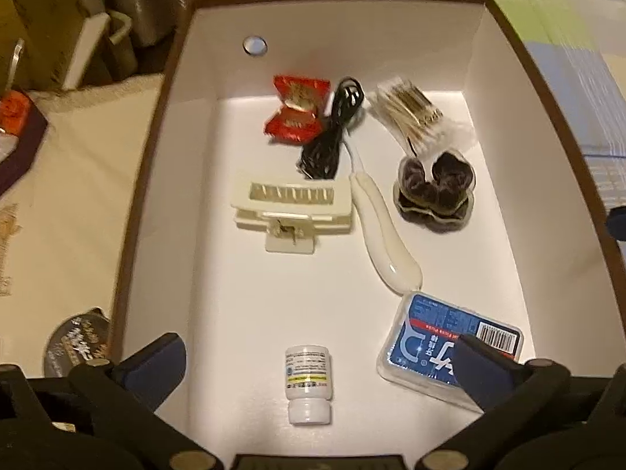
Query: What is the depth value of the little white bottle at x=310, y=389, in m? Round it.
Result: 0.26 m
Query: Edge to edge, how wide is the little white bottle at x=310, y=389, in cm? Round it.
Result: 3 cm
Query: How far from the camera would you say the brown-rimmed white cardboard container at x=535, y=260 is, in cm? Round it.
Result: 29 cm
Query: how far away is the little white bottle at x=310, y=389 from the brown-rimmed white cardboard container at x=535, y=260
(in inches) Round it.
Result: 7 in
